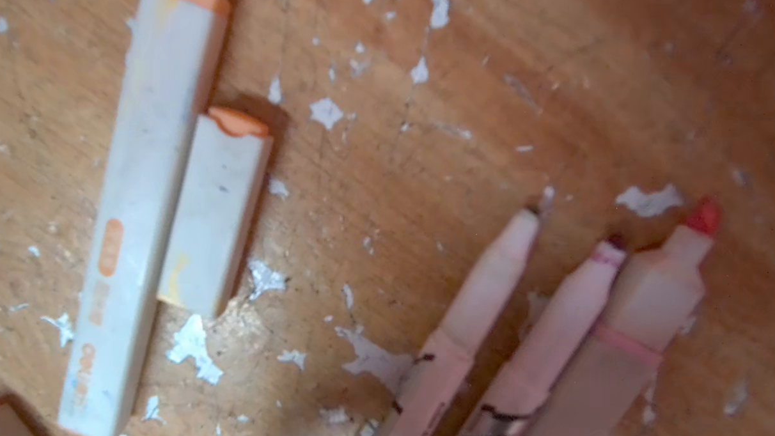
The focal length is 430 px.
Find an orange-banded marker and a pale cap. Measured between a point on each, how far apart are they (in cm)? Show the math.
Orange-banded marker: pixel (155, 174), depth ≈ 8.1 cm
Pale cap: pixel (216, 214), depth ≈ 8.2 cm
Gap across the image ≈ 1.3 cm
Depth gap = 8.2 - 8.1 = 0.1 cm
Distance = sqrt(gap across the image^2 + depth gap^2) = sqrt(1.3^2 + 0.1^2) = 1.3 cm
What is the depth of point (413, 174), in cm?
8.6
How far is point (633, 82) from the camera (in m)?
0.08
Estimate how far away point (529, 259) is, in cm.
8.8
